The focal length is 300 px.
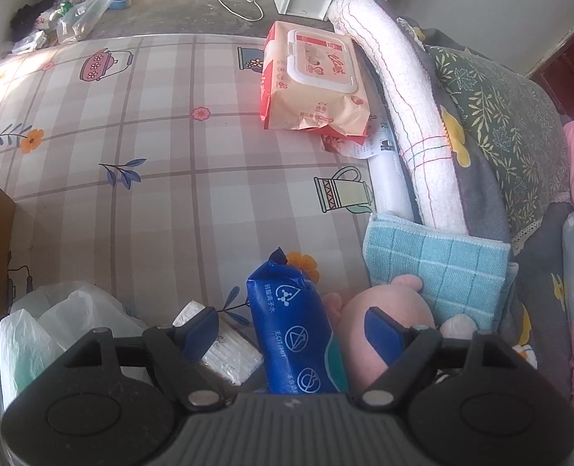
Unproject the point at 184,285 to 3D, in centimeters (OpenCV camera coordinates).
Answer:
(-8.5, 4.3, 23.1)

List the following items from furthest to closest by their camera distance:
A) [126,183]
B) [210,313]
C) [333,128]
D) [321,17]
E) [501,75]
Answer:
1. [321,17]
2. [501,75]
3. [333,128]
4. [126,183]
5. [210,313]

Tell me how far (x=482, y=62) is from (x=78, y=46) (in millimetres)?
612

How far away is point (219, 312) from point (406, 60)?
0.324 m

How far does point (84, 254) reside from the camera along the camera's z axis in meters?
0.216

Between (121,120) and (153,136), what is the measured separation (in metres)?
0.048

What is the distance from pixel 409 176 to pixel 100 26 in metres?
1.529

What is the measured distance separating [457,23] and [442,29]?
4.94 inches

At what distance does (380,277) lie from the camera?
26.0cm

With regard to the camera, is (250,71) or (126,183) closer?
(126,183)

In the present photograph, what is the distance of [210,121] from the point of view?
0.294m

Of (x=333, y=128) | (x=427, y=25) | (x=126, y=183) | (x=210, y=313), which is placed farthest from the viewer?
(x=427, y=25)

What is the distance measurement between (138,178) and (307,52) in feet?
0.744

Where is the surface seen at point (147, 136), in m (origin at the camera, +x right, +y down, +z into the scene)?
(-0.144, -0.101, 0.270)

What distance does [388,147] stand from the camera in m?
0.303

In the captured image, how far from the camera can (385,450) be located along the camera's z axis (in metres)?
0.042

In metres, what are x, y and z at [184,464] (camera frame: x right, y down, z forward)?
(-0.019, 0.041, 0.038)

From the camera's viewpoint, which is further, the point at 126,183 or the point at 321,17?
the point at 321,17

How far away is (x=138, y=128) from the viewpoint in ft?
0.887

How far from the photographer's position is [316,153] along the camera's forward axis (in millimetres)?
309

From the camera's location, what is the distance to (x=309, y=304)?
0.160m

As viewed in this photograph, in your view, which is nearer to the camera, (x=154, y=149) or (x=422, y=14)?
(x=154, y=149)

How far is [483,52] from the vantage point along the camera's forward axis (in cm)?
156.7
